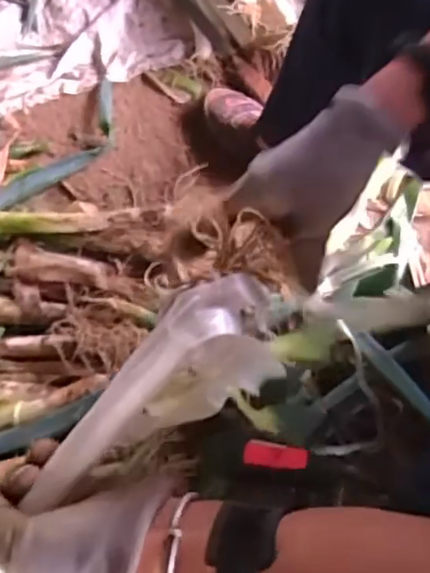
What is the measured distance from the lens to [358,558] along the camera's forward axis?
31.5 centimetres

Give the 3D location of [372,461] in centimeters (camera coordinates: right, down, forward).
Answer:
(19.2, 20.0, 74.6)

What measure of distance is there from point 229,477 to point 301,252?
42.5 centimetres

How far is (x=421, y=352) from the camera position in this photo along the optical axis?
755mm

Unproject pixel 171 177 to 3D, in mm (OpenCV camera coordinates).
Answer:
(-65, -178, 931)

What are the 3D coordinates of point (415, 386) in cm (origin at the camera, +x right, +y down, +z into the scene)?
(24.7, 11.6, 73.9)

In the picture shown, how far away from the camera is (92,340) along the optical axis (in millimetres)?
763

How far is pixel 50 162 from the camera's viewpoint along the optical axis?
37.89 inches

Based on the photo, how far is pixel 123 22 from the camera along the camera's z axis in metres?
1.03

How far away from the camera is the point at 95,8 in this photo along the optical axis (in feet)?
3.44

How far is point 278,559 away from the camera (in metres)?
0.33

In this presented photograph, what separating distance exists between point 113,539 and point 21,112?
812 millimetres

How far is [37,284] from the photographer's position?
806 millimetres

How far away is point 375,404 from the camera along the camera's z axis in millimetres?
757
